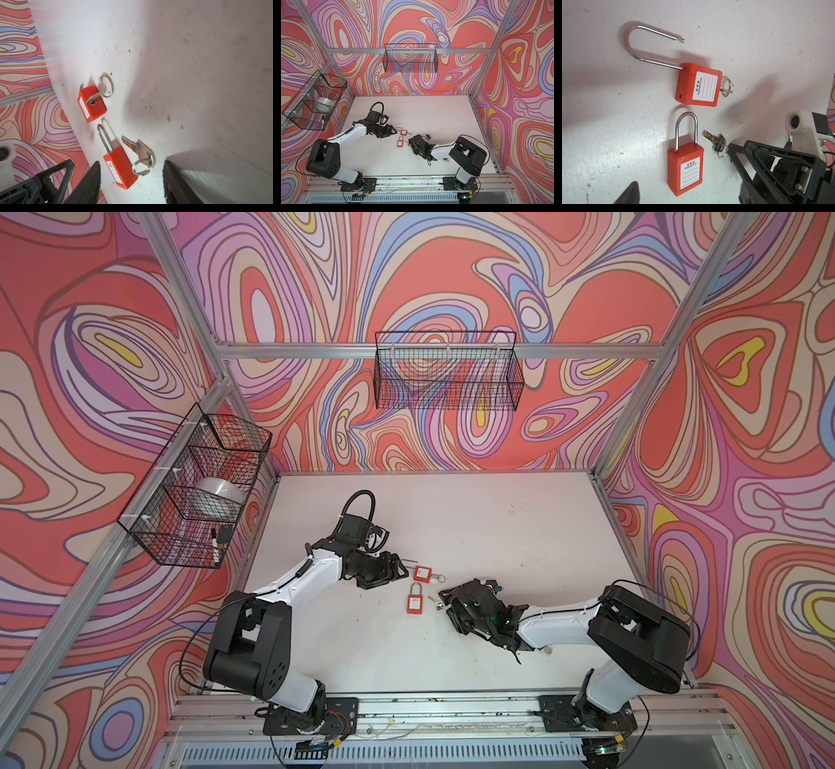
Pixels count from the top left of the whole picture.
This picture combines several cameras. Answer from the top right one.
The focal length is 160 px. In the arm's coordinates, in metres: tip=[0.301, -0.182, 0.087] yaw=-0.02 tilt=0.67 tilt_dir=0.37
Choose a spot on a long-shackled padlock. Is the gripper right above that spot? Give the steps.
Long-shackled padlock: pixel (698, 85)
Going straight down, the gripper lands at: (641, 143)
Offset right in the image ≈ 0.054 m
Offset up in the image ≈ 0.053 m
Image right, in the arm's axes = (cos(yaw), sin(yaw)) = (cos(-0.02), sin(-0.02)) = (1.000, -0.020)
Image up, in the arm's axes = (-sin(yaw), cos(yaw)) = (0.020, 1.000)
Move = offset right * image right + offset up * image up = 0.054 * (1.000, -0.020) + 0.053 * (0.020, 1.000) = (0.055, 0.052) m
Target = tip + move = (0.301, -0.182) + (0.055, 0.052) = (0.356, -0.130) m
Distance to move = sqrt(0.055^2 + 0.052^2) = 0.076 m
Lined up (within 0.02 m)? 0.076 >= 0.02, so no
